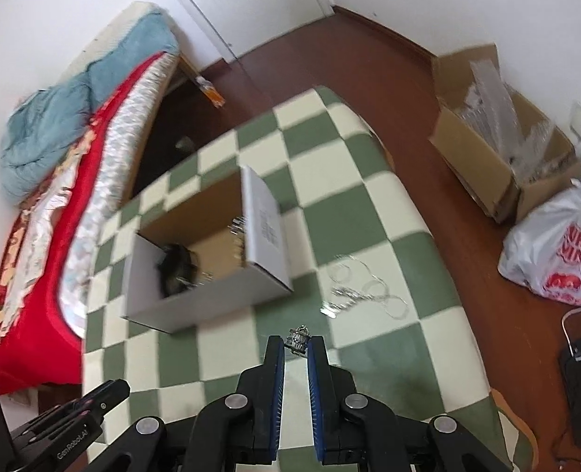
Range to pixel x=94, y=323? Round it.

42 centimeters

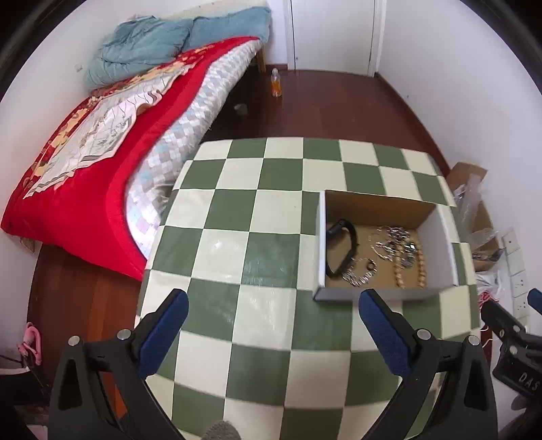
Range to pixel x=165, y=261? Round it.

30 centimeters

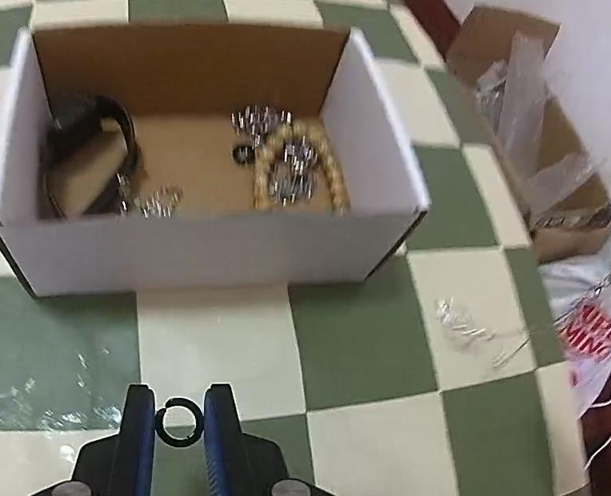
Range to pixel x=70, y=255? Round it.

19 centimeters

